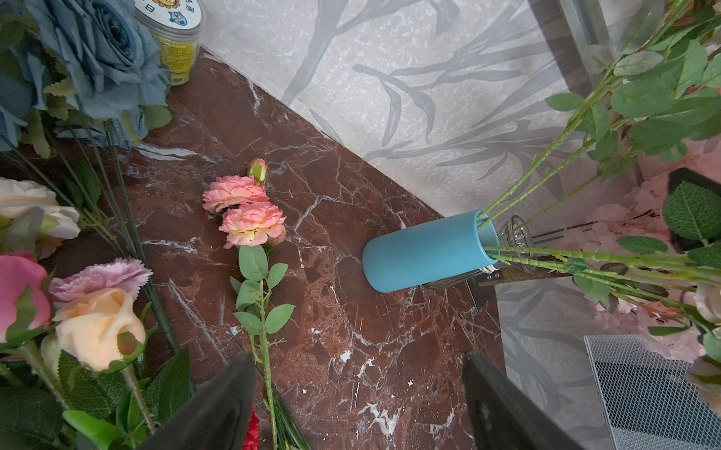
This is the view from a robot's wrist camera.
How far away does the spot at pixel (126,261) sit from the point where this was shot? Roughly is fine. Spell it out.
two hundred thirty-one millimetres
How far away does the spot at pixel (306,129) sit from the point where this was shot? Roughly is fine. Spell it out.
four hundred eighty-one millimetres
How far away does the spot at pixel (586,303) sit from the point where this was shot? Roughly is fine. Spell it out.
six hundred eighty-seven millimetres
How far away does the spot at pixel (217,370) sit from the point where this was shot? Roughly is fine. Spell it out.
two hundred eighty-eight millimetres
How far away does the spot at pixel (439,236) sit from the point where this was shot? Roughly is fine. Spell it out.
three hundred fifty-nine millimetres
How far away does the spot at pixel (411,296) sit from the point where this was shot? Roughly is fine. Spell it out.
five hundred thirty-nine millimetres
